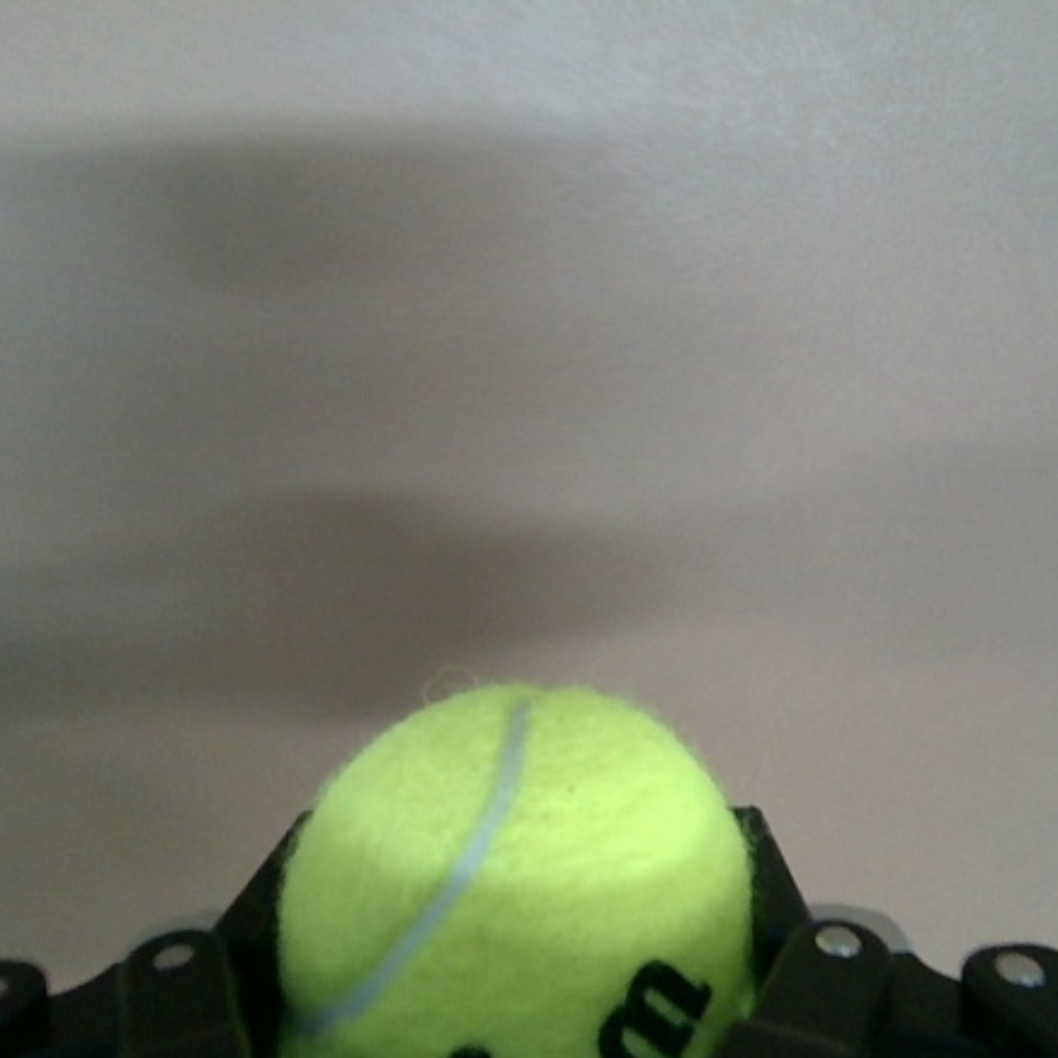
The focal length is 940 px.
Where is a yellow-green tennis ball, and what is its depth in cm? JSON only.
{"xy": [515, 894], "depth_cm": 10.8}
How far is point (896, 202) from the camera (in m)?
0.238
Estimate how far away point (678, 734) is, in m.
0.289
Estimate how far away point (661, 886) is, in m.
0.114
